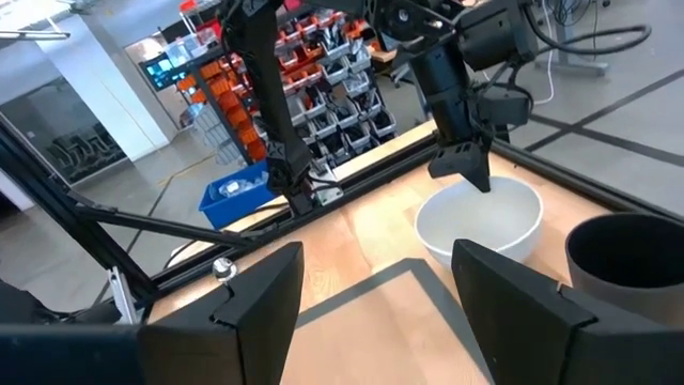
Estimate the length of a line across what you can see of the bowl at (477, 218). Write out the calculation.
True size ≈ 14.5 cm
Opposite edges: (414, 225), (541, 216)
Size in the image = sqrt((541 - 414)^2 + (225 - 216)^2) = 127 px
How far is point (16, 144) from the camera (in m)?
0.535
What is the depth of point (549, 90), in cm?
258.8
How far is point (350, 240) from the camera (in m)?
0.604
